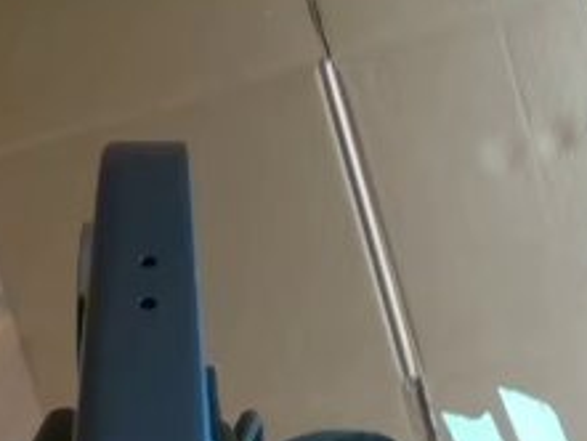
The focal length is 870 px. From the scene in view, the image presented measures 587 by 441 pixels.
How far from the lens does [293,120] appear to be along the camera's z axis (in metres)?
0.979

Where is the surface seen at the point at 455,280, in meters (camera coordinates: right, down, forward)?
(0.175, 0.064, 1.010)

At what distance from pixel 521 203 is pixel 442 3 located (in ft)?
0.772

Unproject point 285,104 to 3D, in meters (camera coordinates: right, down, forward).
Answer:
(-0.012, -0.130, 0.976)

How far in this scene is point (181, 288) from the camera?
0.090 meters

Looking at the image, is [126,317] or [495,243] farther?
[495,243]

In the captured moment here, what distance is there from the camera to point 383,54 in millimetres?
971

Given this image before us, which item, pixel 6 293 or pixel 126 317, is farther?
pixel 6 293

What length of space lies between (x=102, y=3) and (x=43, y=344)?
41.2cm

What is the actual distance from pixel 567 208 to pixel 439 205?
5.33 inches

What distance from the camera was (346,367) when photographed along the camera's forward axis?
1.025 m

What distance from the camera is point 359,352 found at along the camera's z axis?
3.353ft

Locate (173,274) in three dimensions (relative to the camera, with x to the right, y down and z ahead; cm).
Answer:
(-1.3, 0.6, 9.2)

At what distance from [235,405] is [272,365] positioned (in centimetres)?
6.5

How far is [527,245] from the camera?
1006 mm

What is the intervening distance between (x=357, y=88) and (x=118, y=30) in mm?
278

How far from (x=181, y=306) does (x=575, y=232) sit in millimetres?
969

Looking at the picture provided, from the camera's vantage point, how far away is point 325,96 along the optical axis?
976mm

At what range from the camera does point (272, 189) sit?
0.991 metres

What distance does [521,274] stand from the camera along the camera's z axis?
39.81 inches
